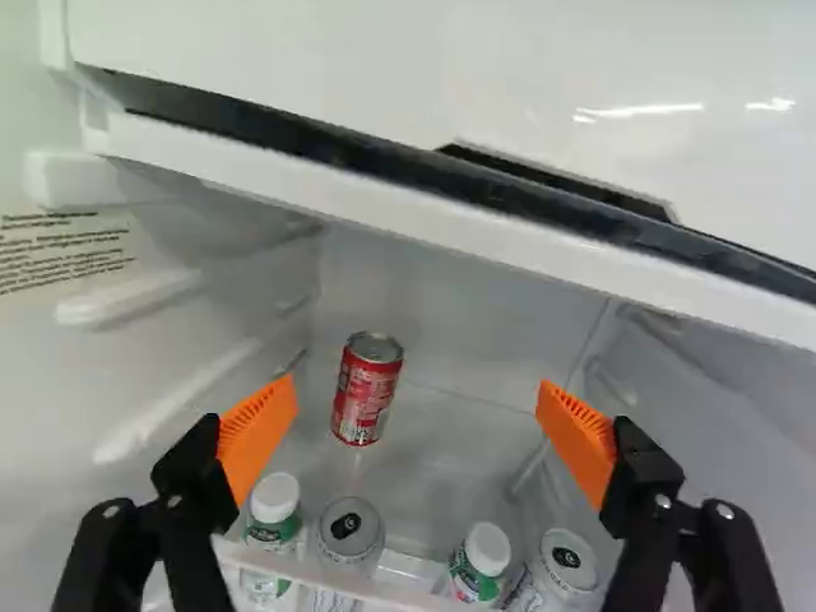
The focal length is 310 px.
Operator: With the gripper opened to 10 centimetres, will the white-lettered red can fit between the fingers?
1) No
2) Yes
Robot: 2) Yes
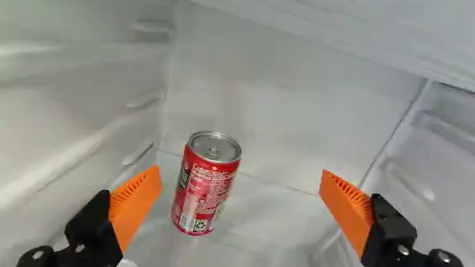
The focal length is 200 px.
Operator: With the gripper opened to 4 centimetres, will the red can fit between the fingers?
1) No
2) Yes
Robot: 1) No
